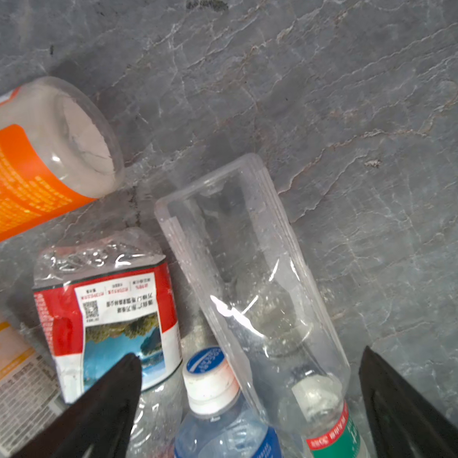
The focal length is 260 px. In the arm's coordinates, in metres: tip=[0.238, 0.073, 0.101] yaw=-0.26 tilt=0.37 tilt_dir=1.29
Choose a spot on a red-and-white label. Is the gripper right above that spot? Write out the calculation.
Red-and-white label: at (329, 437)
Where the gripper would land: (246, 282)
Offset right in the image ≈ 0.046 m
Offset up in the image ≈ -0.069 m
Image right, in the arm's axes = (cos(yaw), sin(yaw)) = (cos(-0.26), sin(-0.26)) = (0.966, -0.257)
Image up, in the arm's axes = (-sin(yaw), cos(yaw)) = (0.257, 0.966)
Move = offset right · image right + offset up · image up = 0.046 · (0.966, -0.257) + (-0.069) · (0.257, 0.966) = (0.027, -0.078) m
Target = tip + move = (0.238, 0.073) + (0.027, -0.078) = (0.265, -0.005) m
Distance to move = √(0.027² + (-0.078)²) = 0.083 m
Lined up (within 0.02 m)? 0.083 ≥ 0.02, so no
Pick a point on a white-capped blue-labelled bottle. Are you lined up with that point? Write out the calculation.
White-capped blue-labelled bottle: at (222, 430)
Where the gripper would land: (246, 282)
Offset right in the image ≈ -0.015 m
Offset up in the image ≈ -0.065 m
Image right, in the arm's axes = (cos(yaw), sin(yaw)) = (cos(-0.26), sin(-0.26)) = (0.966, -0.257)
Image up, in the arm's axes = (-sin(yaw), cos(yaw)) = (0.257, 0.966)
Move = offset right · image right + offset up · image up = -0.015 · (0.966, -0.257) + (-0.065) · (0.257, 0.966) = (-0.031, -0.059) m
Target = tip + move = (0.238, 0.073) + (-0.031, -0.059) = (0.207, 0.014) m
Distance to move = √((-0.031)² + (-0.059)²) = 0.067 m
Lined up (within 0.02 m)? 0.067 ≥ 0.02, so no
